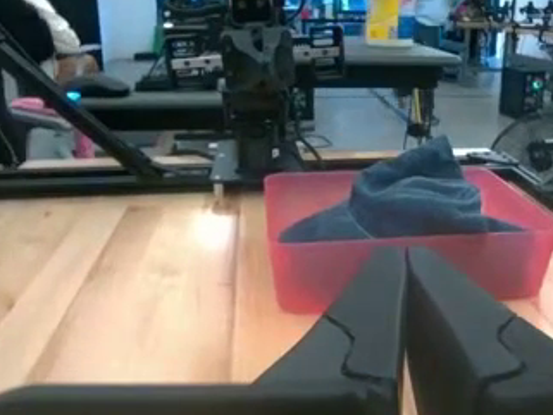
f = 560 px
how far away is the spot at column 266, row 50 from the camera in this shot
Approximately 547 mm.
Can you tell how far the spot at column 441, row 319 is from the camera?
Around 75 mm.
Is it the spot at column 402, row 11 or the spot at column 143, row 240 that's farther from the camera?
The spot at column 402, row 11 is the farther one.
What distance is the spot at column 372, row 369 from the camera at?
About 61 mm.
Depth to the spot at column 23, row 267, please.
About 569 mm.
